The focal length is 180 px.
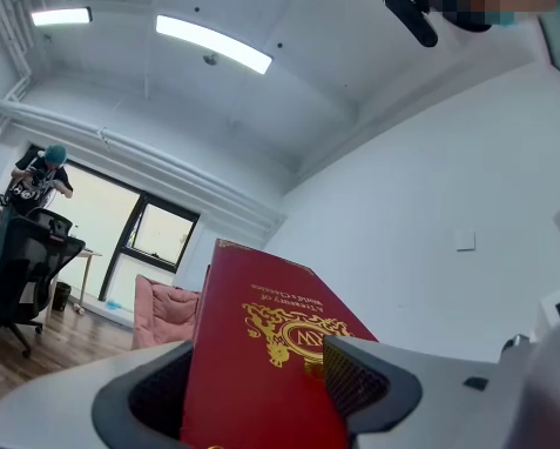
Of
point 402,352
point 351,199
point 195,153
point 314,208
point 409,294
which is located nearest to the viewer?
point 402,352

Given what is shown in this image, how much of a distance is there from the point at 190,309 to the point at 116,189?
2.35 m

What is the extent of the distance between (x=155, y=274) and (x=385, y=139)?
3055 millimetres

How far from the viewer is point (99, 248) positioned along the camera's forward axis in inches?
67.15

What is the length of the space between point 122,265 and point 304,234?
2.45 metres

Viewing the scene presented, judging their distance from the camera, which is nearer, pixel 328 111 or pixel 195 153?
pixel 328 111

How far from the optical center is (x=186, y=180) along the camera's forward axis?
2116mm

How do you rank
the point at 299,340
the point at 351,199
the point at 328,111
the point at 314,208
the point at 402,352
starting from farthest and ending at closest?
the point at 328,111 → the point at 314,208 → the point at 351,199 → the point at 299,340 → the point at 402,352

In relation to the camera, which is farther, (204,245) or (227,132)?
(227,132)

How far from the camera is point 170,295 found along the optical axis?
0.92m

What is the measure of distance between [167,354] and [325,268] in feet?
4.45

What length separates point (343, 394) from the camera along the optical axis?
7.2cm

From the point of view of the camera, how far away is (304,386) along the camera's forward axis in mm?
85

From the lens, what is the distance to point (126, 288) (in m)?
1.79

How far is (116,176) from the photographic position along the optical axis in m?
1.91

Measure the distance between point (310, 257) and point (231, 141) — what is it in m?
2.18

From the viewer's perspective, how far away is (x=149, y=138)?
1986mm

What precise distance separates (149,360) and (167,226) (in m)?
2.76

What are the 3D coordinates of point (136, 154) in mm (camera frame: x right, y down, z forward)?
(-1711, -919, 1731)

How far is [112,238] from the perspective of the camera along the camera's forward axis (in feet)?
6.03

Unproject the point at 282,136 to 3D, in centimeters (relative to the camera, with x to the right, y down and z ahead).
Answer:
(5.5, -140.5, 275.2)

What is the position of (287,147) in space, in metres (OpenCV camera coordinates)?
(0.131, -1.297, 2.923)
